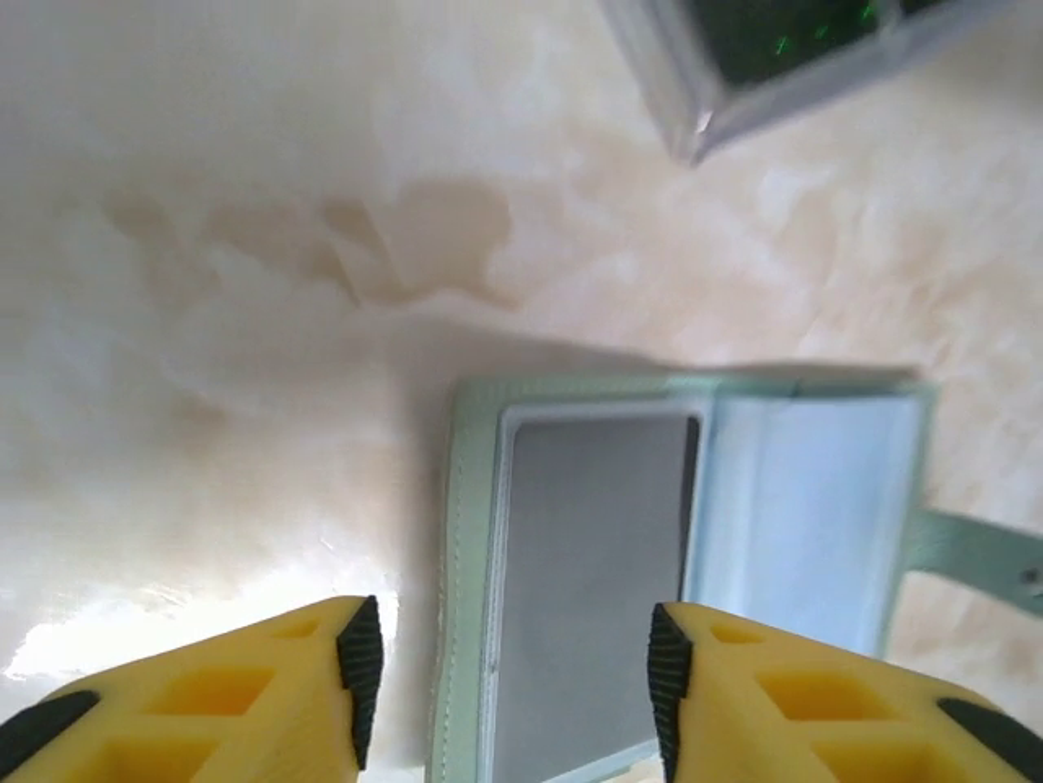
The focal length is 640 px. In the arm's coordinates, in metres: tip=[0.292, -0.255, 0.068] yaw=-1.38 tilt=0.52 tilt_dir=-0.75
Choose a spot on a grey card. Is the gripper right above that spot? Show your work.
Grey card: pixel (587, 571)
Spot straight below the gripper: (412, 517)
Offset right in the image ≈ 0.035 m
Offset up in the image ≈ -0.013 m
Image right, in the arm's axes = (cos(yaw), sin(yaw)) = (cos(-1.38), sin(-1.38)) = (0.190, -0.982)
Image up, in the arm's axes = (-sin(yaw), cos(yaw)) = (0.982, 0.190)
Move = offset right · image right + offset up · image up = 0.035 · (0.190, -0.982) + (-0.013) · (0.982, 0.190) = (-0.006, -0.037) m
Target = tip + move = (0.292, -0.255) + (-0.006, -0.037) = (0.286, -0.292) m
Distance to move = √((-0.006)² + (-0.037)²) = 0.037 m
Lined up (within 0.02 m)? 0.037 ≥ 0.02, so no
